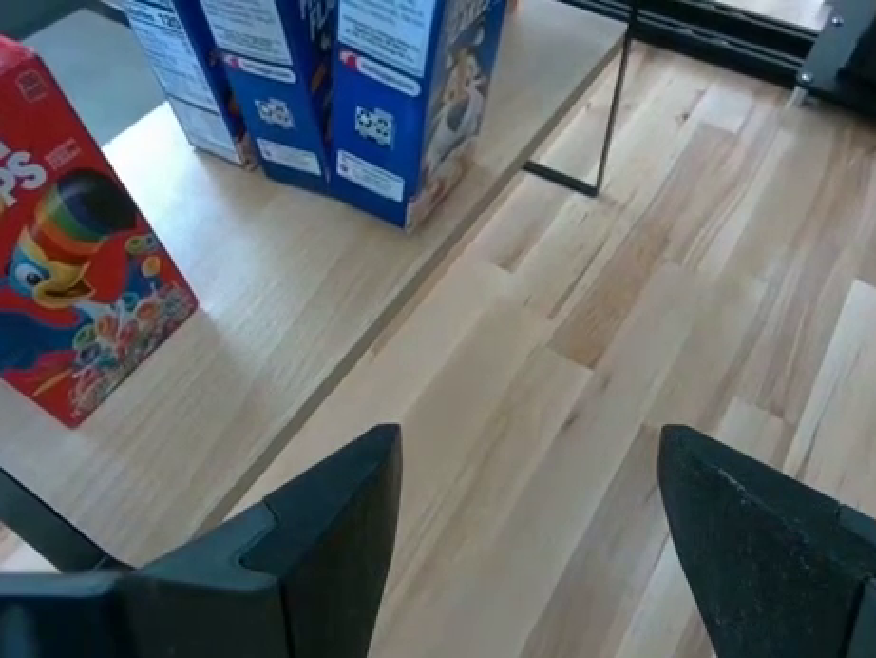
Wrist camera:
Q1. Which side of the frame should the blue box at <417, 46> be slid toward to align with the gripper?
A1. Right.

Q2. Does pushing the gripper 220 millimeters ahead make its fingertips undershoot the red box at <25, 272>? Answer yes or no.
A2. No.

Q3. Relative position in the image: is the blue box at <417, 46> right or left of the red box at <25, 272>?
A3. Right.

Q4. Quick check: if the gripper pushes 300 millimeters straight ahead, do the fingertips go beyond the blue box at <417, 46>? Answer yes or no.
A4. Yes.

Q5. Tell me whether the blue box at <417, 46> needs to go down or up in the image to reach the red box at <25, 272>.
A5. Down.

